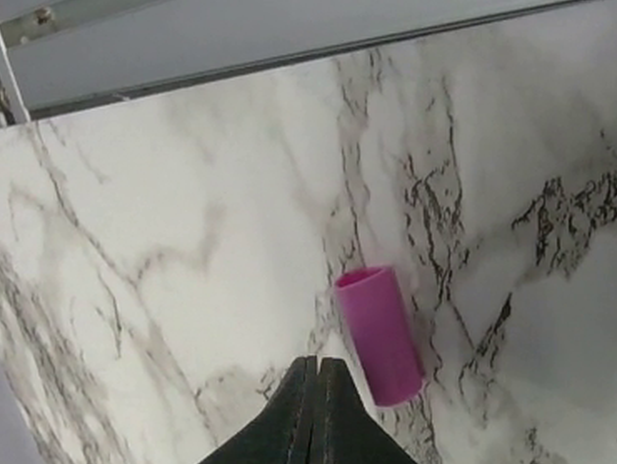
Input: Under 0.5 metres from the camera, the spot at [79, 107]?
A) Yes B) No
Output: A
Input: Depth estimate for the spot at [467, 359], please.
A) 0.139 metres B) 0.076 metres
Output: A
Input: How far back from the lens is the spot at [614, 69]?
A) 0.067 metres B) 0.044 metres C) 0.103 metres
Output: C
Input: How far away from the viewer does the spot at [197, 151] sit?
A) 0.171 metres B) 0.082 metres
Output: A
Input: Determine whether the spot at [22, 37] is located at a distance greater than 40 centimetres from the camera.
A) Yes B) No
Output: B
